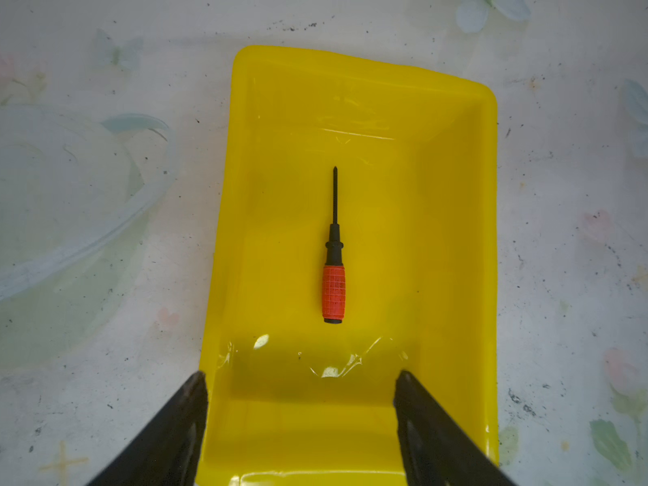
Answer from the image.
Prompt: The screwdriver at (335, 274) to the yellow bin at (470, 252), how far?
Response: Approx. 100 millimetres

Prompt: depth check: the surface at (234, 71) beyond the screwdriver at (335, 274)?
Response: No

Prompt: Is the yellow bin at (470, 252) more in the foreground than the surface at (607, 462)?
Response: Yes

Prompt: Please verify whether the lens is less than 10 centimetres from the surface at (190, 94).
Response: No

